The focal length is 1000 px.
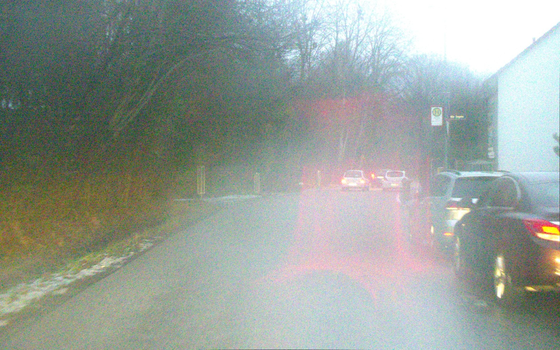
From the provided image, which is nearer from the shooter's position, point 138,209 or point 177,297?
point 177,297

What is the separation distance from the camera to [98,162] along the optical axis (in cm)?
2446

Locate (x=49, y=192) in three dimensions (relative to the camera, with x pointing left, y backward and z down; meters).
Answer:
(4.79, -20.97, 0.44)

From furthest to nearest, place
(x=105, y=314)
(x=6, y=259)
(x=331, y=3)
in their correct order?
(x=331, y=3), (x=6, y=259), (x=105, y=314)

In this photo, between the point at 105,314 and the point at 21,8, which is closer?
the point at 105,314

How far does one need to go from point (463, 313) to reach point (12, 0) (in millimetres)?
9306

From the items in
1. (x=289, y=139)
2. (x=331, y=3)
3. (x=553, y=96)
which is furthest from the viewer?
(x=289, y=139)

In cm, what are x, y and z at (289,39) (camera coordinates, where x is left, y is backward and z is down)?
(-28, -2393, -314)

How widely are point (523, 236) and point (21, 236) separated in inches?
411

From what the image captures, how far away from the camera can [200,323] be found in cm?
929

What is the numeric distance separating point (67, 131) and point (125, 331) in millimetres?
12568

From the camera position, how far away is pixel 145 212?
3090 centimetres

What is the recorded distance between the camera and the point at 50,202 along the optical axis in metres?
21.1

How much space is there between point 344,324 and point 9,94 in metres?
9.58

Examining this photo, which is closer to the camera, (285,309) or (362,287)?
(285,309)

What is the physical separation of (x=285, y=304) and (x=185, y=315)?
1.45m

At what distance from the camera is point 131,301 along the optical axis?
1076 centimetres

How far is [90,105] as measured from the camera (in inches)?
938

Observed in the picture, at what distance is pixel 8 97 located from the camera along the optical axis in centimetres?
1694

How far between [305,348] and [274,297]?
118 inches

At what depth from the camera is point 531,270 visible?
1000 cm

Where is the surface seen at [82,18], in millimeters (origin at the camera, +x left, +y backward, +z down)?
(3837, -19577, -2981)

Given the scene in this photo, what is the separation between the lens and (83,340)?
8.44m
